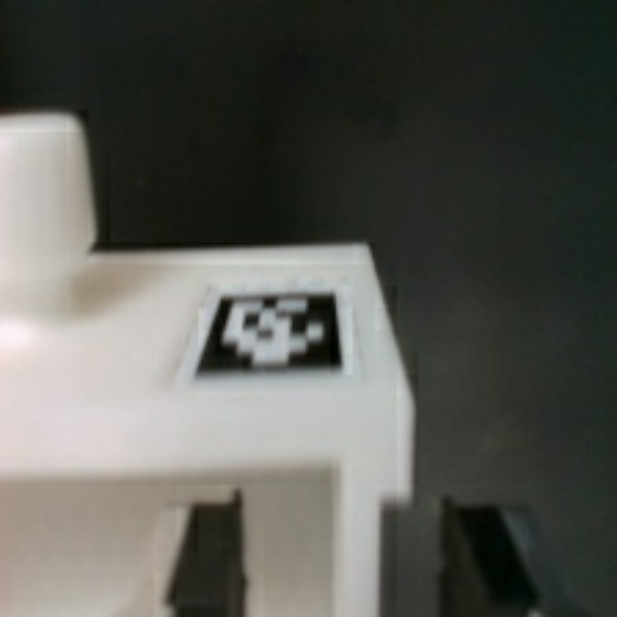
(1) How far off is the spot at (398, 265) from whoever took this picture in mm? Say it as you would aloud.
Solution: one hundred forty-six millimetres
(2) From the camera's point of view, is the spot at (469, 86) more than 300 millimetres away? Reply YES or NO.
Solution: NO
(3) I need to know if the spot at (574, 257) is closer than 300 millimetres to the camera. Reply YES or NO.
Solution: YES
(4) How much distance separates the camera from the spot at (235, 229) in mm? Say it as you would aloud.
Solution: one hundred forty-two millimetres
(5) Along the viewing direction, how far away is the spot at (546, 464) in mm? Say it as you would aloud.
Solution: one hundred sixty-three millimetres
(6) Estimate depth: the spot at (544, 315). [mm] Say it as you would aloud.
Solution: one hundred fifty millimetres
